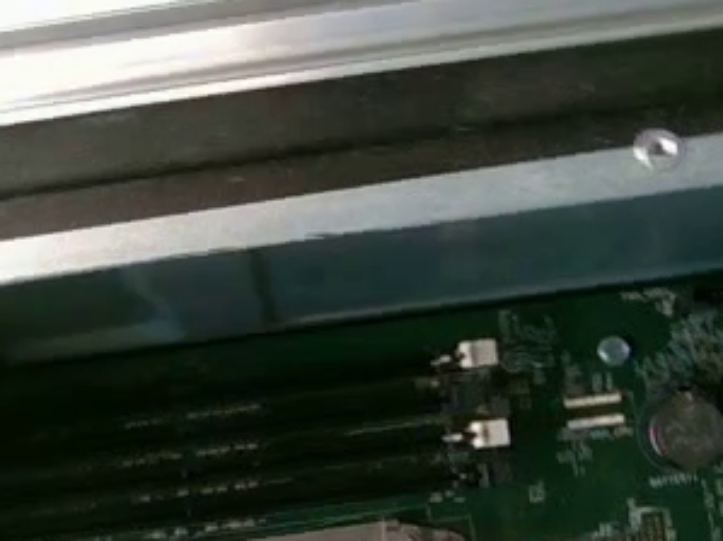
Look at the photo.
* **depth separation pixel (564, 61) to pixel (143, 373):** 13.8cm.
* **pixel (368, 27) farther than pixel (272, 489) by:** 5.1cm.
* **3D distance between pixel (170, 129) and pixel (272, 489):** 15.6cm.
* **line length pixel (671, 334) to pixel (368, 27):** 12.7cm.
